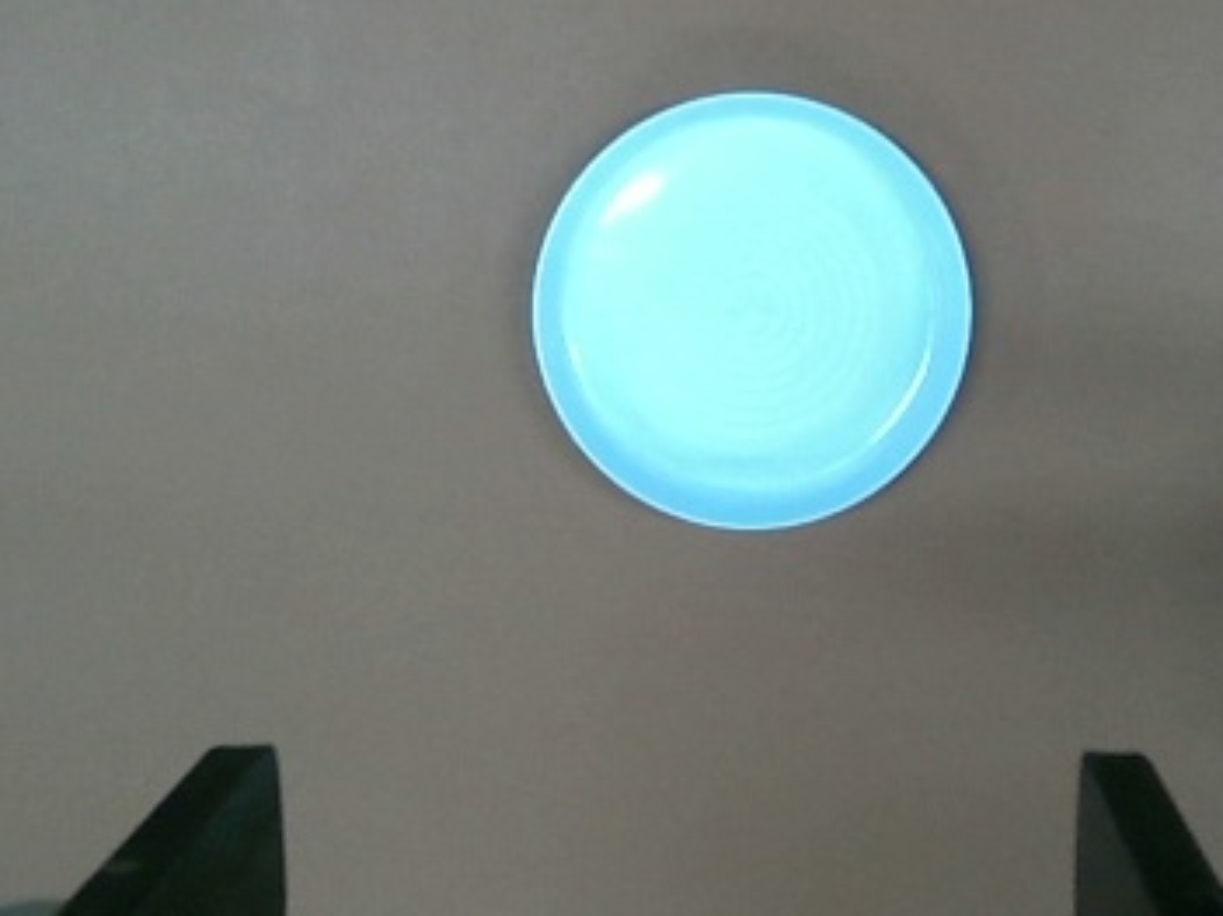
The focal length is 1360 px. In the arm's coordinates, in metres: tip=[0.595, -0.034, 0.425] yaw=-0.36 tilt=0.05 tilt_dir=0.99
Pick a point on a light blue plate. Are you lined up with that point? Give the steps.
Light blue plate: pixel (747, 269)
Going straight down, the gripper lands at: (731, 426)
Error right in the image: about 0.008 m
Error up in the image: about 0.068 m
Image right, in the arm's axes = (cos(yaw), sin(yaw)) = (cos(-0.36), sin(-0.36)) = (0.936, -0.352)
Image up, in the arm's axes = (-sin(yaw), cos(yaw)) = (0.352, 0.936)
Move = error right * image right + error up * image up = 0.008 * (0.936, -0.352) + 0.068 * (0.352, 0.936) = (0.031, 0.061) m
Target = tip + move = (0.595, -0.034) + (0.031, 0.061) = (0.626, 0.027) m
Distance to move = sqrt(0.031^2 + 0.061^2) = 0.068 m
Lined up (within 0.02 m)? 0.068 >= 0.02, so no
